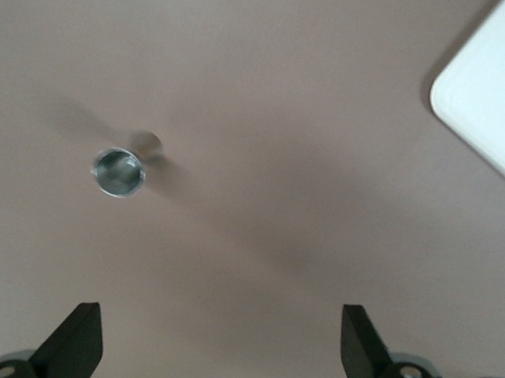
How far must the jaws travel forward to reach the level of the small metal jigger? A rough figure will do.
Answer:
Around 9 inches forward.
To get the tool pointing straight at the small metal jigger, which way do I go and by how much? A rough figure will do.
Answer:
5 inches to the left and 2 inches up.
